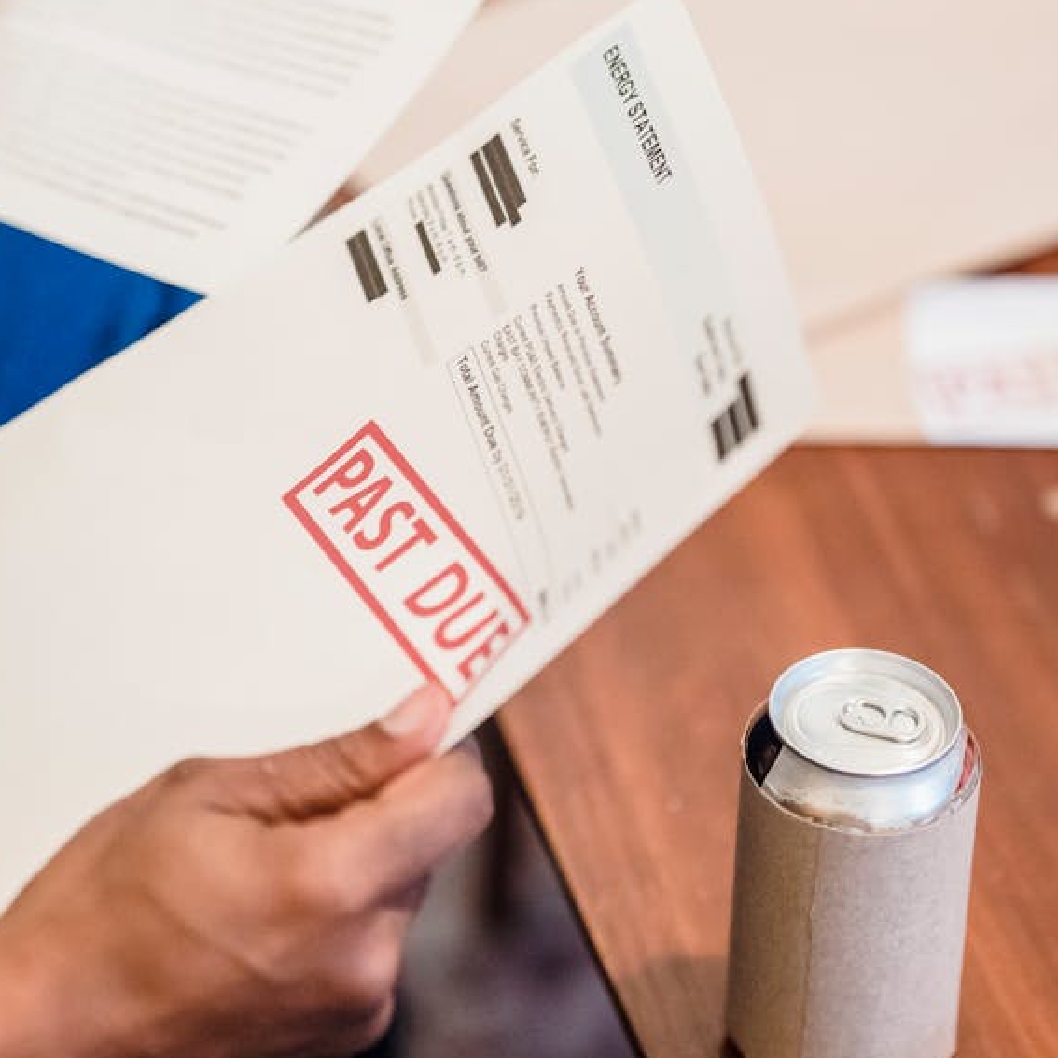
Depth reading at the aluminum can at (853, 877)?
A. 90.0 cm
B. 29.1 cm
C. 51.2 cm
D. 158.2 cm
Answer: A
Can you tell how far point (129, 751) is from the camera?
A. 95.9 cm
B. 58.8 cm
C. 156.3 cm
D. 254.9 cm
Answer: A
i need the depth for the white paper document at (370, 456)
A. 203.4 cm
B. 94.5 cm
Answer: B
